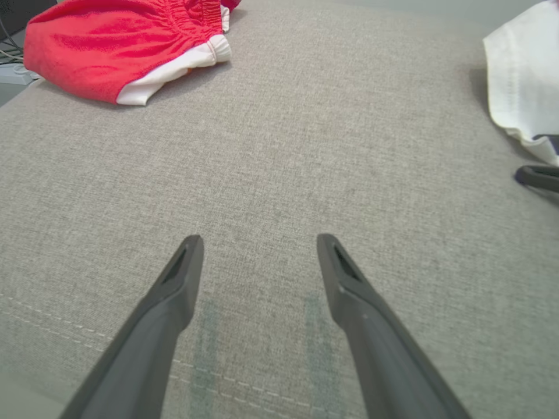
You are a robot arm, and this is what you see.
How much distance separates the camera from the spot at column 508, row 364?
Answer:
11.3 cm
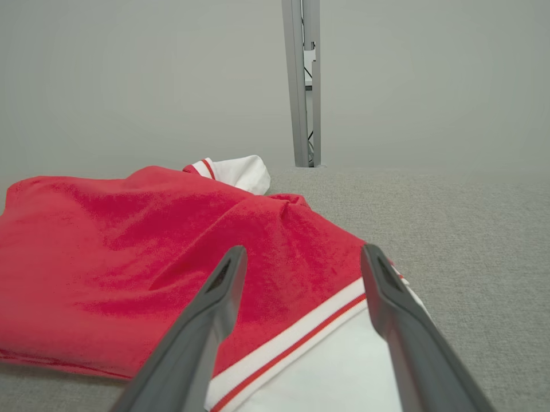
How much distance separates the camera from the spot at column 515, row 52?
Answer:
51.6 cm
